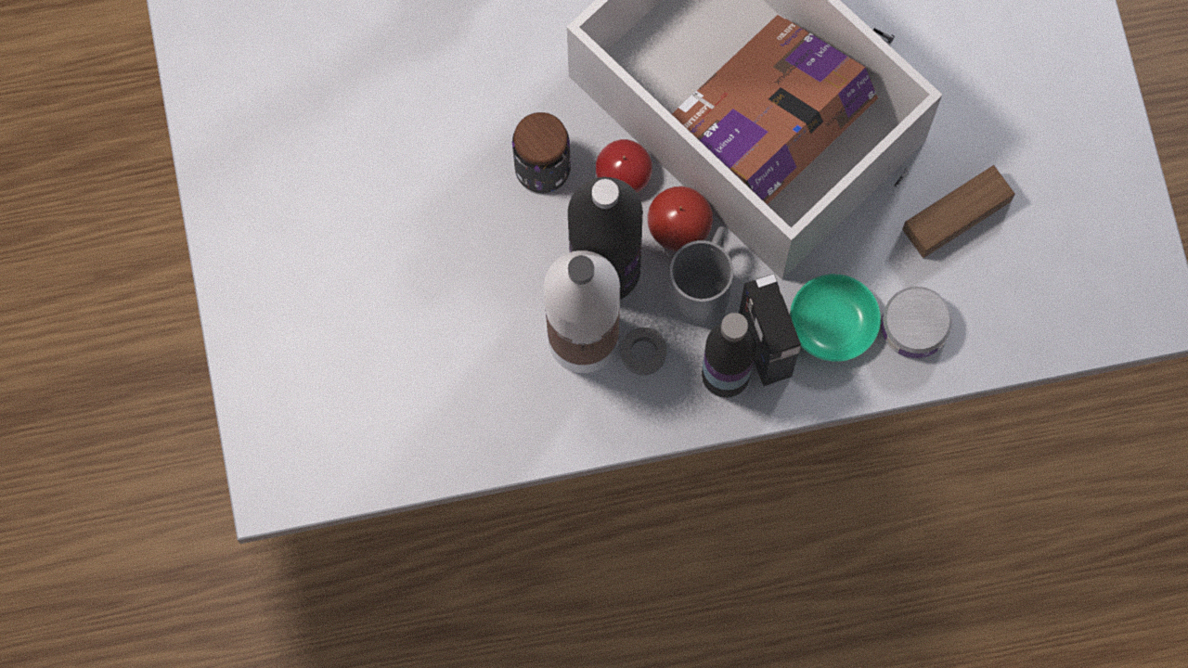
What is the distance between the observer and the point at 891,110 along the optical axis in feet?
10.73

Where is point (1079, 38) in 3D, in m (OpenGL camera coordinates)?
(0.621, 0.378, -3.325)

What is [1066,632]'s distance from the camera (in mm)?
3807

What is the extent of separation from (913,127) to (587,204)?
1.441 ft

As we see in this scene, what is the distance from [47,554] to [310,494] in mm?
822

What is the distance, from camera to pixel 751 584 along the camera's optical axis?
12.556 feet

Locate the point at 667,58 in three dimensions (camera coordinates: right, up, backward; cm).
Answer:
(9.4, 35.1, -331.7)

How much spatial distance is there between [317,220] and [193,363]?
72.5cm

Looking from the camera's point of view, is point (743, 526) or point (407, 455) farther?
point (743, 526)

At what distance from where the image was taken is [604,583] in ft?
12.56

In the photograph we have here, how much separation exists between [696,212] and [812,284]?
172mm

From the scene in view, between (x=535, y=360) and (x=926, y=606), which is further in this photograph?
(x=926, y=606)

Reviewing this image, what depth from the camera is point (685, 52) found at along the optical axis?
331.9cm

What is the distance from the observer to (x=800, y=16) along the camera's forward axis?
3.27 m

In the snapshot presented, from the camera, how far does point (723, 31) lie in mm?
3326

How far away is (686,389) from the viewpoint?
320.8 centimetres
